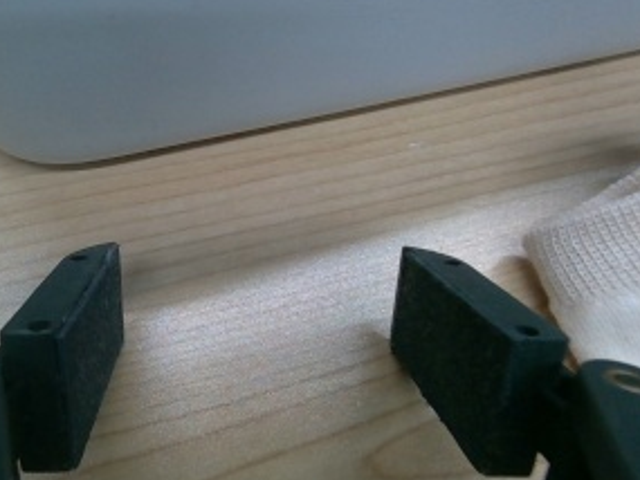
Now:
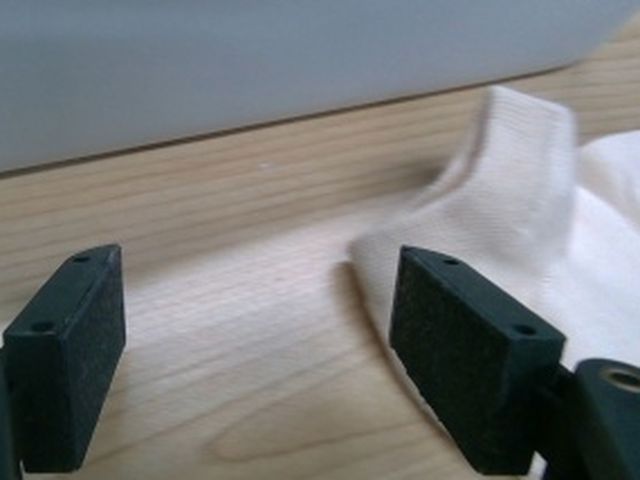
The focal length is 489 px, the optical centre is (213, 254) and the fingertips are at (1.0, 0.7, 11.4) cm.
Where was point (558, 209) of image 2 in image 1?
out of view
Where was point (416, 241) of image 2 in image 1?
[626, 233]
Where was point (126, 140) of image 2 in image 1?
[256, 120]
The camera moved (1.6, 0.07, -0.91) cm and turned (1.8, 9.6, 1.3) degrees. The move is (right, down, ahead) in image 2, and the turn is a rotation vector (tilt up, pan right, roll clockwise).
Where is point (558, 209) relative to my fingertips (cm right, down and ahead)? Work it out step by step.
Match in image 1: out of view, so can't triangulate
Estimated depth ~ 12.6 cm
Right of the camera = (x - centre x) * depth / focal length = (558 - 213) * 12.6 / 489 = 8.9 cm
Down from the camera = (y - centre y) * depth / focal length = (209 - 254) * 12.6 / 489 = -1.2 cm
From the fingertips = (right, down, depth) - fingertips = (8.9, -1.2, 12.6) - (1.0, 0.7, 11.4) = (7.9, -1.9, 1.2) cm
Between the fingers? no
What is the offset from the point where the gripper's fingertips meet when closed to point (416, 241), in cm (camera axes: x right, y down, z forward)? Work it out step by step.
Match in image 1: (626, 233)
Lens distortion: small
Corrected for the turn = (626, 233) rotated by (-1.8, -9.6, -1.3) degrees = (501, 242)
Shift in x = 501 - 416 = 85 px
Pixels from centre = 501 - 213 = 288 px
Depth = (focal length * move right - pixels from centre * move ahead) / shift = (489 * 1.6 - 288 * (-0.91)) / 85 = (782.4 - (-262.08)) / 85 = 1044.48 / 85 = 12.3 cm
Right of the camera = (x - centre x) * depth / focal length = (416 - 213) * 12.3 / 489 = 5.1 cm
Down from the camera = (y - centre y) * depth / focal length = (241 - 254) * 12.3 / 489 = -0.3 cm
From the fingertips = (right, down, depth) - fingertips = (5.1, -0.3, 12.3) - (1.0, 0.7, 11.4) = (4.1, -1.0, 0.9) cm
Between the fingers? maybe
